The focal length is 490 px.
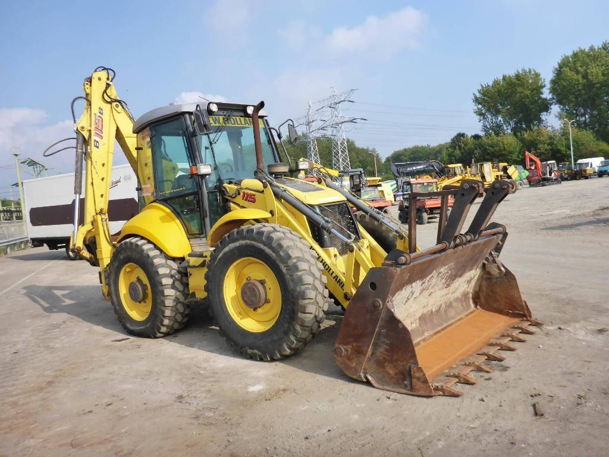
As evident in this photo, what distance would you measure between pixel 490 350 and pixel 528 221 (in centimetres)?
1338

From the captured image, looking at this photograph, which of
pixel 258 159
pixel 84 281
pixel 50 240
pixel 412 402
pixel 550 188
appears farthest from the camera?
pixel 550 188

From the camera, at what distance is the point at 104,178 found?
739 cm

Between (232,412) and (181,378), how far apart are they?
1.06 meters

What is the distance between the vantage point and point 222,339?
580 centimetres

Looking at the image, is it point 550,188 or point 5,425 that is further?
point 550,188

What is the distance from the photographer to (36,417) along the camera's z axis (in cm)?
405

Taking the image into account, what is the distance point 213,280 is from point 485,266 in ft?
9.98

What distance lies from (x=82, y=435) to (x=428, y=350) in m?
2.93

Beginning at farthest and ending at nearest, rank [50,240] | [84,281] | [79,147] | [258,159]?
[50,240], [84,281], [79,147], [258,159]

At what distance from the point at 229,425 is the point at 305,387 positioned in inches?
31.1

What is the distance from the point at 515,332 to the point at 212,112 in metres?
4.14

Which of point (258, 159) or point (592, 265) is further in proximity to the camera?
point (592, 265)

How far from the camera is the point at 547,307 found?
5.96 metres

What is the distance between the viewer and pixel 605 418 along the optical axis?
10.7 feet

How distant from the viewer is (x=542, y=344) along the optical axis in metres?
4.69

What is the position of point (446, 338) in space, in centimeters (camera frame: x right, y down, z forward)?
(138, 106, 470)

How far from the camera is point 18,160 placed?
33.8 meters

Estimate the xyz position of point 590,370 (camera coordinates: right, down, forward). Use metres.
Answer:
(2.37, 1.18, 4.02)

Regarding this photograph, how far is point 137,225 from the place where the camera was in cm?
630

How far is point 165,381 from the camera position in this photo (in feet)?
15.1

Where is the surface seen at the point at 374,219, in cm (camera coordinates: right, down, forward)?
(87, -11, 603)

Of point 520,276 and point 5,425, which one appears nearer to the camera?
point 5,425
